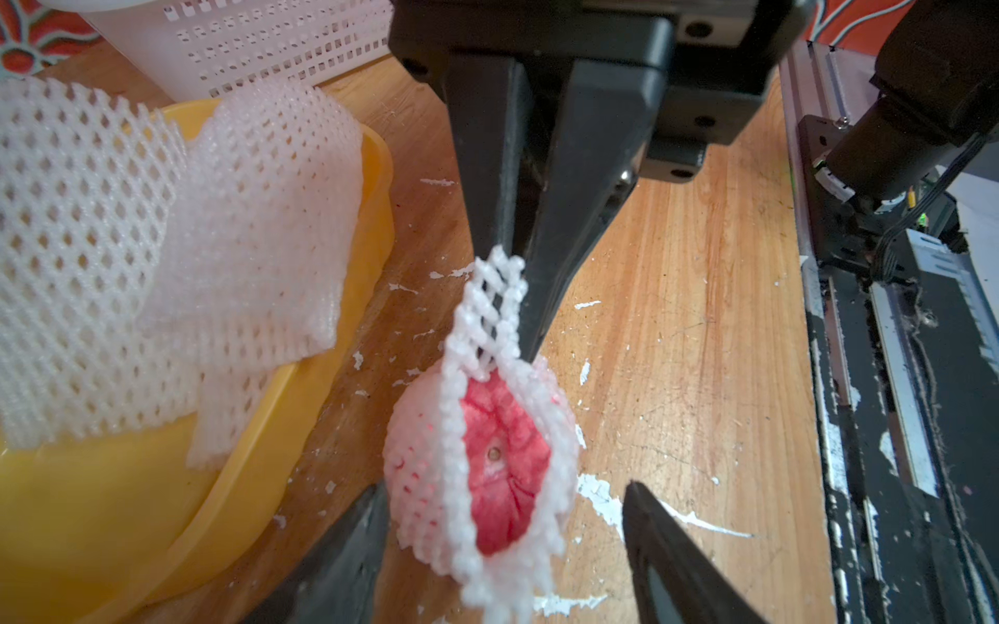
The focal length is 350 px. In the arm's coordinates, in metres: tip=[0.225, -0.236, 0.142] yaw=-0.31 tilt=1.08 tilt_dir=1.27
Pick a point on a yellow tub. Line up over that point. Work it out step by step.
Yellow tub: pixel (107, 513)
Going straight down, the gripper lands at: (510, 533)
Gap right in the image: about -0.204 m
Gap up in the image: about 0.008 m
Image right, in the arm's axes = (cos(yaw), sin(yaw)) = (cos(-0.31), sin(-0.31)) = (0.952, -0.305)
Image up, in the arm's axes = (-sin(yaw), cos(yaw)) = (0.305, 0.952)
Move = gap right * image right + gap up * image up = -0.204 * (0.952, -0.305) + 0.008 * (0.305, 0.952) = (-0.192, 0.070) m
Target = tip + move = (0.225, -0.236) + (-0.192, 0.070) = (0.033, -0.166) m
Length of the move = sqrt((-0.192)^2 + 0.070^2) = 0.204 m
Lined up before moving (within 0.02 m)? 0.204 >= 0.02, so no
